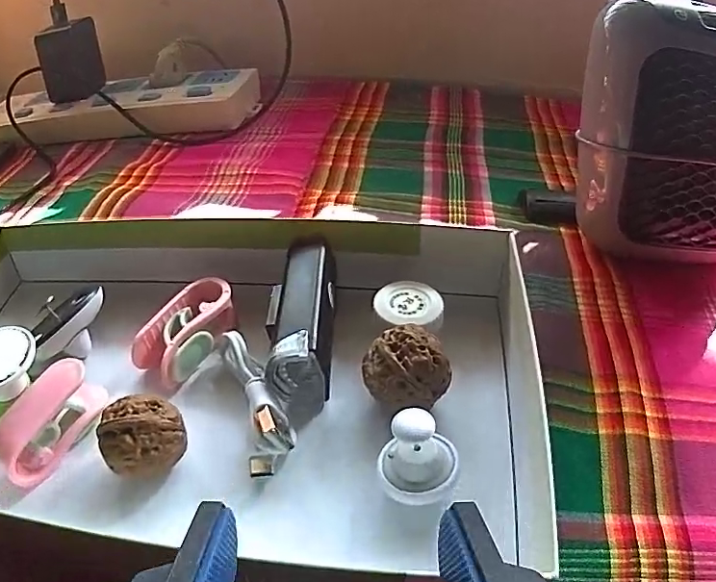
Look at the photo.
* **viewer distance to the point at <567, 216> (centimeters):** 31.1
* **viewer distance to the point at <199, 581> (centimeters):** 8.5
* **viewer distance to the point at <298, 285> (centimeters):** 22.0
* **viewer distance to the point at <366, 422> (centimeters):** 20.3
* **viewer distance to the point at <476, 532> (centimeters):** 9.9
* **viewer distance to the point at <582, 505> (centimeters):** 17.6
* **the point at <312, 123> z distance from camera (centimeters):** 41.7
